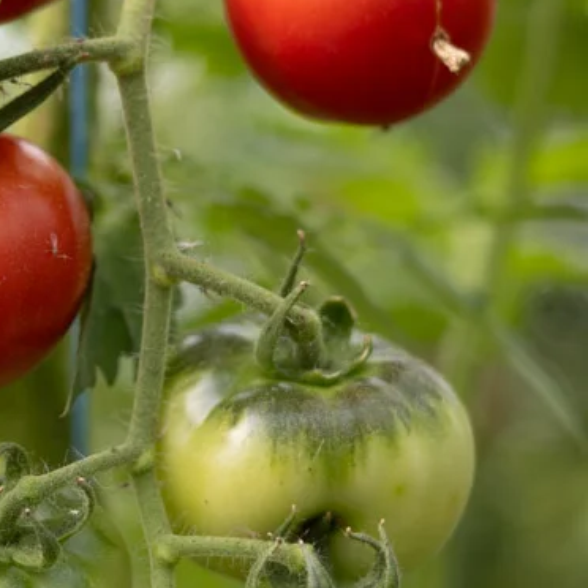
(1) i need the depth for the green tomato at (x=313, y=449)
Answer in centimetres. Tell me briefly.
Solution: I'd say 48 centimetres.
(2) Judging by depth only, is the spot at pixel (x=40, y=413) nearer to the viewer than the spot at pixel (x=433, y=422)? (Y/N)
Solution: N
(3) distance from the spot at pixel (x=304, y=376) to the green leaf at (x=111, y=297)? Answer in centimetres. Tell me briefly.
Solution: Approximately 5 centimetres.
